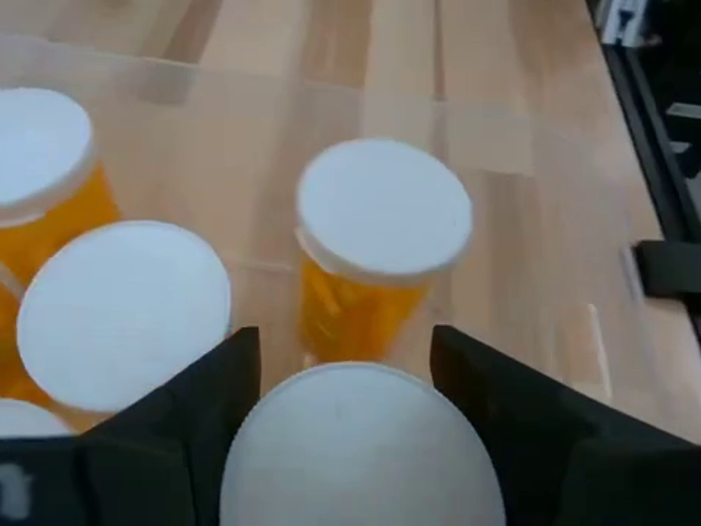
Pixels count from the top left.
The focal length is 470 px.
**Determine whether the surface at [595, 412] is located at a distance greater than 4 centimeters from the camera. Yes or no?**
Yes

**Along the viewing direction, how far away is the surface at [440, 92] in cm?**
From the lens, the surface at [440, 92] is about 26.2 centimeters away.

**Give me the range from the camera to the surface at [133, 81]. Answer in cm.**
The distance between the lens and the surface at [133, 81] is 23.8 centimeters.

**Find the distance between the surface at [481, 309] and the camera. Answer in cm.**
From the look of it, the surface at [481, 309] is 19.2 centimeters from the camera.

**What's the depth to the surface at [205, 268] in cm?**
Along the camera's viewing axis, the surface at [205, 268] is 10.1 centimeters out.

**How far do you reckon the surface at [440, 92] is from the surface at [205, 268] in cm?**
The estimated distance from the surface at [205, 268] to the surface at [440, 92] is 20.2 centimeters.

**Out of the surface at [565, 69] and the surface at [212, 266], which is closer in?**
Looking at the surface at [565, 69] and the surface at [212, 266], what sits nearer the lens is the surface at [212, 266].

